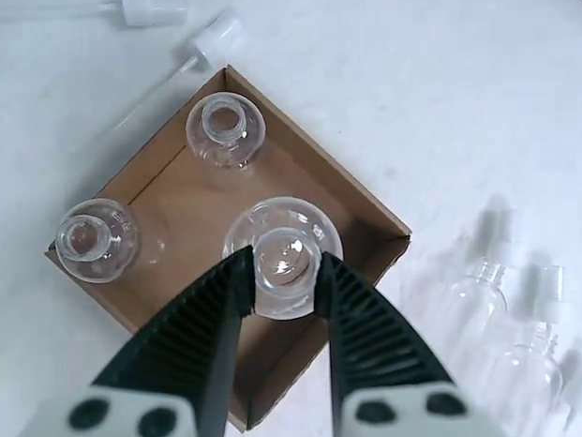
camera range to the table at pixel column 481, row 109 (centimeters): 32.7
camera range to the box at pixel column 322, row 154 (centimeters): 26.7
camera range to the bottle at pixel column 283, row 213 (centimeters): 16.2
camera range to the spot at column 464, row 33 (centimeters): 33.3
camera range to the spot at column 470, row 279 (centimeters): 31.2
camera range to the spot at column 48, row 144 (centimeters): 30.2
